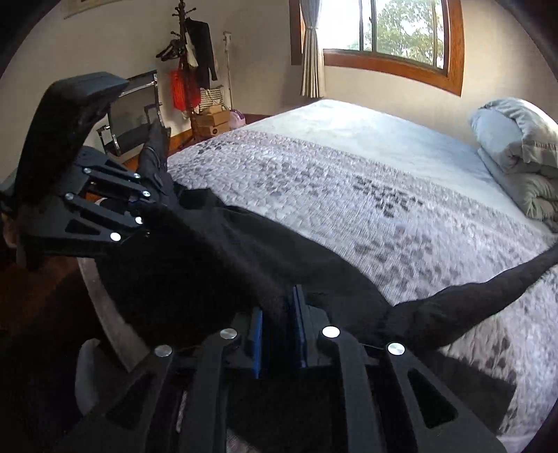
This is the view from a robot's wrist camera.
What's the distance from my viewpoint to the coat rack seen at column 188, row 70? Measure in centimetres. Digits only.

155.6

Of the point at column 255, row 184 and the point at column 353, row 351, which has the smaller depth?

point at column 353, row 351

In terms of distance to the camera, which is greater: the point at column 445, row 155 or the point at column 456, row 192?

point at column 445, row 155

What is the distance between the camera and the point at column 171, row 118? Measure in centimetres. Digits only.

201.5

